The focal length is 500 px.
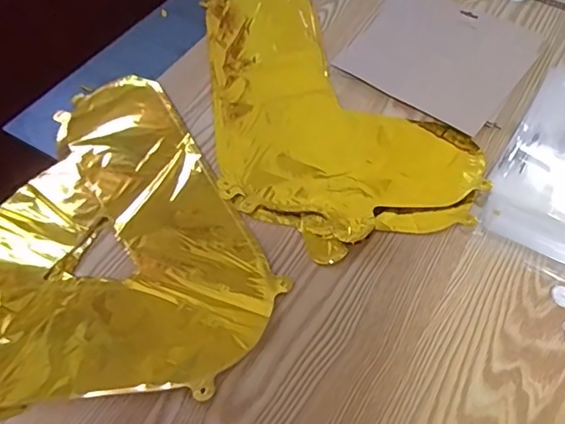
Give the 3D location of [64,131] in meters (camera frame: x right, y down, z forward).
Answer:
(-0.237, -0.091, 0.616)

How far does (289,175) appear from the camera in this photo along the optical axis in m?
0.517

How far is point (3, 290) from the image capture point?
0.485 meters

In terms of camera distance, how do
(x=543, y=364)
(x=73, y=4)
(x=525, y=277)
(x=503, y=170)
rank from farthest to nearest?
(x=73, y=4) → (x=503, y=170) → (x=525, y=277) → (x=543, y=364)

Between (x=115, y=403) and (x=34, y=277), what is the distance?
0.140m

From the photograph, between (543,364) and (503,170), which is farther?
(503,170)

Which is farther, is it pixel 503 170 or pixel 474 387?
pixel 503 170

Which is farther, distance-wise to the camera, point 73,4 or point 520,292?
point 73,4

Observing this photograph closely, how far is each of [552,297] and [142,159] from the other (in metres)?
0.422

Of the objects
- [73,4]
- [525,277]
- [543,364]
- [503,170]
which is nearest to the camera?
[543,364]

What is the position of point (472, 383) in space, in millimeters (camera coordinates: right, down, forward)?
(154, 138, 384)

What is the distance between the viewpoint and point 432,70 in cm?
60.9

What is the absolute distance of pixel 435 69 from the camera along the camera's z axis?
23.96 inches

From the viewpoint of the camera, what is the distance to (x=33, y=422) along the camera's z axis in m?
0.425

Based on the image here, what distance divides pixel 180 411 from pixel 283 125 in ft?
0.984

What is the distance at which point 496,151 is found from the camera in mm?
505

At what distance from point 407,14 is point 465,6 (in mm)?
78

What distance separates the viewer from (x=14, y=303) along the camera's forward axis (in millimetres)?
478

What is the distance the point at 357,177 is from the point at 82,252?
265 mm

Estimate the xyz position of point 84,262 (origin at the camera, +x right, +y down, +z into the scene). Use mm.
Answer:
(-173, 45, 494)

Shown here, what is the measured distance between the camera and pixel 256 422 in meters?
0.397

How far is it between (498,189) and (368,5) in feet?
1.070

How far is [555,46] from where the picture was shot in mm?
575
